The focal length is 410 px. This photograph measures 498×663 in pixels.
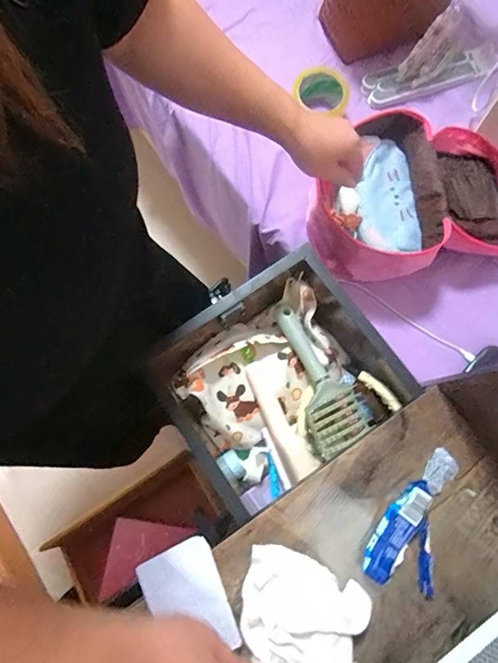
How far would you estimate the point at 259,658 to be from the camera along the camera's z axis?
1.172ft

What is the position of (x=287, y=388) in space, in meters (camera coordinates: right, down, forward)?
(0.051, 0.075, 0.535)

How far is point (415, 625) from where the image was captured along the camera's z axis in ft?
1.246

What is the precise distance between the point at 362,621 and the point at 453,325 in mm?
460

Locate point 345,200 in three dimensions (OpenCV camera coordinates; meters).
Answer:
(0.155, -0.211, 0.653)

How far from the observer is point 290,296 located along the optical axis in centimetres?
53.1

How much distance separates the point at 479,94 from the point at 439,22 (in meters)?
0.143

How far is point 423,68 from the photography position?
30.00 inches

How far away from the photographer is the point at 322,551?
39.3cm

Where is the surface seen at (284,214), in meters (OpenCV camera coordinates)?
(0.063, -0.206, 0.718)

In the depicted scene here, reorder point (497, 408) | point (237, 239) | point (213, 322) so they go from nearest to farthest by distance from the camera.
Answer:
point (497, 408)
point (213, 322)
point (237, 239)

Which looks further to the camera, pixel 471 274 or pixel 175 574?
pixel 471 274

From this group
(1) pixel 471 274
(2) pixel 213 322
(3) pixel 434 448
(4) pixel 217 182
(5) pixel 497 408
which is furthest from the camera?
(4) pixel 217 182

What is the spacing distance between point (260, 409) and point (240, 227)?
0.455 metres

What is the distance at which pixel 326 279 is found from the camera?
483 millimetres

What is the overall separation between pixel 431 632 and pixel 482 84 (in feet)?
2.816

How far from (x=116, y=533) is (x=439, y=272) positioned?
931 mm

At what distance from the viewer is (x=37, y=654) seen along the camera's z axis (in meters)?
0.267

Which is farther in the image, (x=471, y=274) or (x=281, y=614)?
(x=471, y=274)

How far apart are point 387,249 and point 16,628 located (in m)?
0.586

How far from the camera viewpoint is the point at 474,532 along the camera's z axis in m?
0.400

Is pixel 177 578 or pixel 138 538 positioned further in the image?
pixel 138 538

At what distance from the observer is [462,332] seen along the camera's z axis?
65.0 cm
